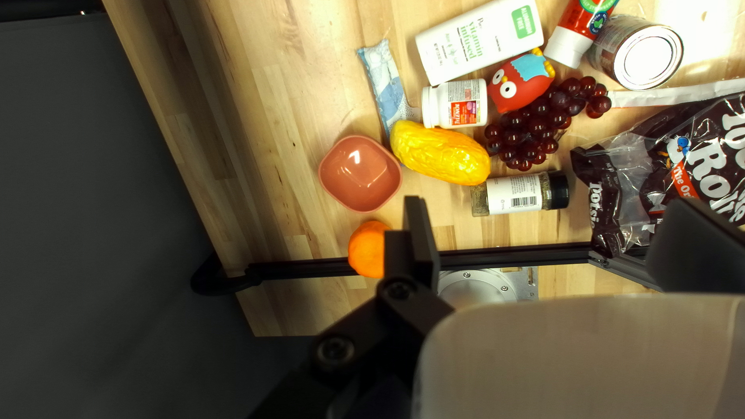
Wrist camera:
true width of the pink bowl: 9.5cm
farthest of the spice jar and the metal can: the spice jar
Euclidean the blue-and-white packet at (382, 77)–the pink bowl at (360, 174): 12.3cm
